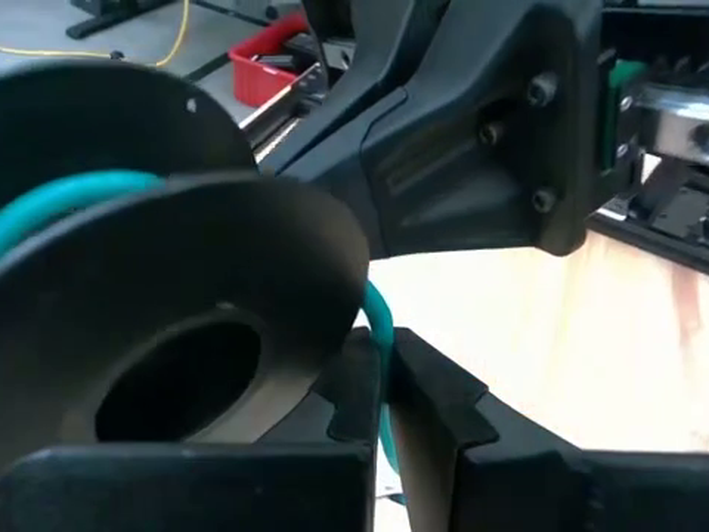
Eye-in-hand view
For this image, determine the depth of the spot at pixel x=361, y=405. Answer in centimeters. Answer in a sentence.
Looking through the camera, the spot at pixel x=361, y=405 is about 6.8 centimeters away.
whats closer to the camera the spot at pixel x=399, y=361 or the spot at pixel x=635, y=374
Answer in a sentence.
Between the spot at pixel x=399, y=361 and the spot at pixel x=635, y=374, the one that comes first in depth is the spot at pixel x=399, y=361.
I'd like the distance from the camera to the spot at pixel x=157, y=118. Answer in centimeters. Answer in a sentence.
The spot at pixel x=157, y=118 has a depth from the camera of 7.9 centimeters.
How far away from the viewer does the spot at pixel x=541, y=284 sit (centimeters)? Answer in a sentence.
From the viewpoint of this photo, the spot at pixel x=541, y=284 is 38.1 centimeters away.
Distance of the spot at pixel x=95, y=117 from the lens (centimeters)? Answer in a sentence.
The scene depth at the spot at pixel x=95, y=117 is 7.4 centimeters.
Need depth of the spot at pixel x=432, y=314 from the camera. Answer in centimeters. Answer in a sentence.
Seen from the camera, the spot at pixel x=432, y=314 lies at a depth of 34.2 centimeters.
